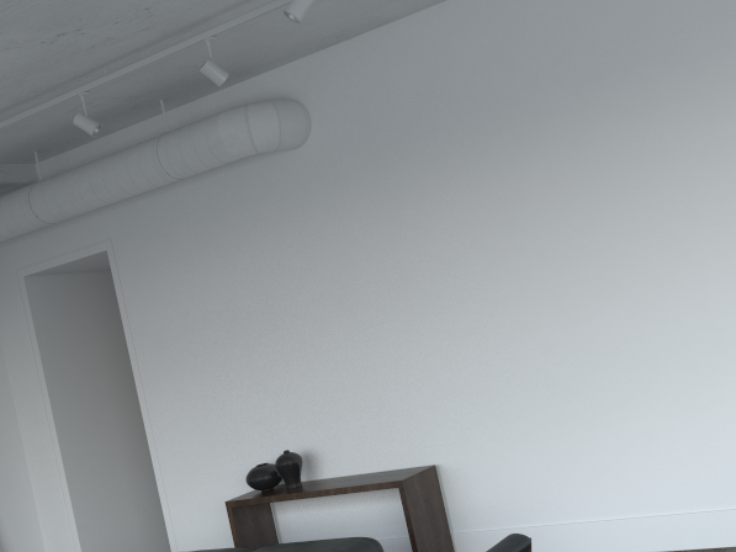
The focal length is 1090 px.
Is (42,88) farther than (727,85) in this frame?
Yes

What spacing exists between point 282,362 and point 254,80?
183 centimetres

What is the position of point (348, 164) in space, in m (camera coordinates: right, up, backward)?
(-0.12, 0.68, -6.69)

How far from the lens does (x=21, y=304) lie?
8.47 m

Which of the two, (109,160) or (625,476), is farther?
(109,160)

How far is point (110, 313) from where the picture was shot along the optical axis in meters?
9.08

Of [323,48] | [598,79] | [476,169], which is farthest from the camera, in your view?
[323,48]

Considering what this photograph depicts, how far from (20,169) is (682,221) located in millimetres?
4915

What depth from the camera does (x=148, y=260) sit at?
25.2ft

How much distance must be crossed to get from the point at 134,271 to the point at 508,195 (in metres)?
2.97

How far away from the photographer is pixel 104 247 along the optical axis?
7921 mm

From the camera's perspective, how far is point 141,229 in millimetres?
7698

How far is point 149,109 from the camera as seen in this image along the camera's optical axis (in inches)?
287

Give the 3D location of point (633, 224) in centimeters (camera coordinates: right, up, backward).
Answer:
(140, 27, -573)

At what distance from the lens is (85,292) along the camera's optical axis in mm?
8905

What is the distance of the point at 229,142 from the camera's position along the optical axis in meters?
6.66

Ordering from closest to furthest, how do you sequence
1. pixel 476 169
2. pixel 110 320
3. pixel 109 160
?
1. pixel 476 169
2. pixel 109 160
3. pixel 110 320

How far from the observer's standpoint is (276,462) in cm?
685

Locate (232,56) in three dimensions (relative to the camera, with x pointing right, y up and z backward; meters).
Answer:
(-0.79, 1.29, -6.42)

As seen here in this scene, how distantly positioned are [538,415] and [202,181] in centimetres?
278

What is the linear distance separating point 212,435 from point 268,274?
1.24 meters

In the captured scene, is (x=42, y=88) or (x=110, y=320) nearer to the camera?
(x=42, y=88)

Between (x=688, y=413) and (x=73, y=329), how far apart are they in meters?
5.06
